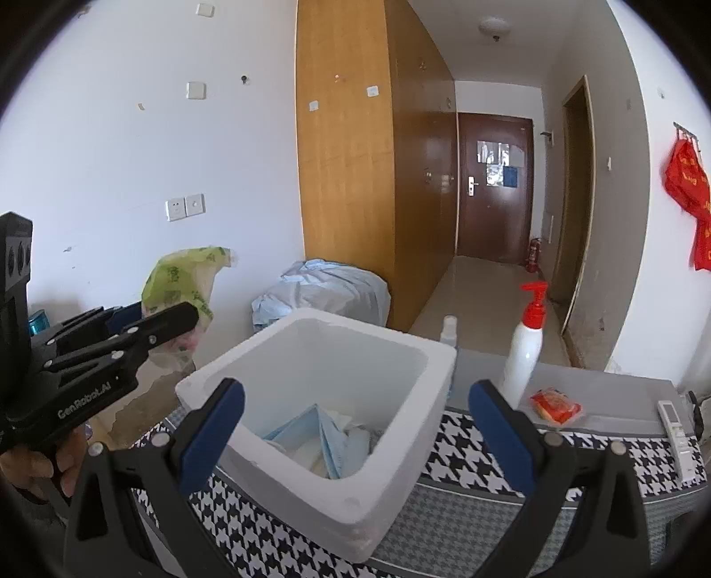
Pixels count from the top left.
**Estimate the real-world distance between the surface at (x=440, y=400) and the surface at (x=309, y=102). (Unit: m) Leave out the unit.**
1.61

**what depth is the surface at (x=530, y=403) at
(Unit: m) Leave out the unit.**
0.33

**What's the z-distance of the surface at (x=291, y=483) from the camera in m? Leave out the unit.**
0.12

**What's the distance to the surface at (x=452, y=114) from the camera position in m? Leave out the unit.**
2.49

